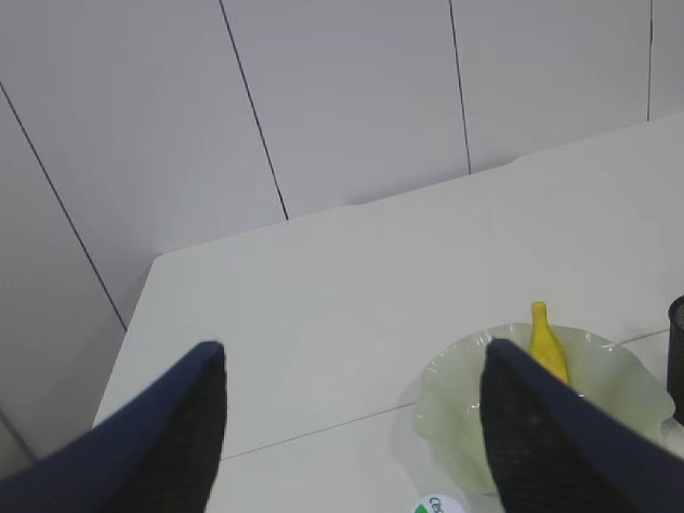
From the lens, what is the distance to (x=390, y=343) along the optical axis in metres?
0.68

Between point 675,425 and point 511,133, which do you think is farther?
point 511,133

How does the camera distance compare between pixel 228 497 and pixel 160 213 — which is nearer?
pixel 228 497

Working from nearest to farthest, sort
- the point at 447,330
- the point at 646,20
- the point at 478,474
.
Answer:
the point at 478,474 → the point at 447,330 → the point at 646,20

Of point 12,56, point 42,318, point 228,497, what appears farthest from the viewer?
point 42,318

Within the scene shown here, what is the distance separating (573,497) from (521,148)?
1.09m

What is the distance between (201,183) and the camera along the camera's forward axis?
101.8 cm

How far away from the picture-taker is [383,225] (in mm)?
967

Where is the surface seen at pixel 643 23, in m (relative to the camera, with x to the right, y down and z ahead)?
(0.563, -0.436, 0.988)

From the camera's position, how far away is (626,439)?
8.0 centimetres

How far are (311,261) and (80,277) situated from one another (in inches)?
19.67

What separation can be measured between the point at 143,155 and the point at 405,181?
0.51m

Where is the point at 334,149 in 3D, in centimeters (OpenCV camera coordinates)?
(-1.4, -20.6, 102.2)

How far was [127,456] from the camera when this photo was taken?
0.08 m

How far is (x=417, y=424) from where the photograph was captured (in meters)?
0.49

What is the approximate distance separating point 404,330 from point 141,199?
0.60 metres

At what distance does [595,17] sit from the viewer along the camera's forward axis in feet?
3.18

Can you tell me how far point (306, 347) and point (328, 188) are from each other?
43.4 cm

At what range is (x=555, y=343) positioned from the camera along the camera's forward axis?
535mm

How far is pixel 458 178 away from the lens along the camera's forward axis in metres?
1.08

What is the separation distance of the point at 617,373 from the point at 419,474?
0.21 m

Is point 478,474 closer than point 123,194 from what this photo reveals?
Yes

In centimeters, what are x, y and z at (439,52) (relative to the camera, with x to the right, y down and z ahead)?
(17.8, -37.0, 95.8)
